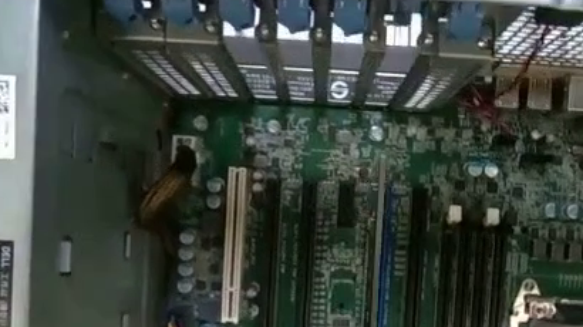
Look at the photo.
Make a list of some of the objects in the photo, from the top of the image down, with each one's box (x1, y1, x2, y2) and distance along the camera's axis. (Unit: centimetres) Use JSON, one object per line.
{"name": "yellow black cable bundle", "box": [138, 145, 196, 233], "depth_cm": 25.4}
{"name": "white expansion slot", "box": [220, 168, 250, 324], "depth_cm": 30.5}

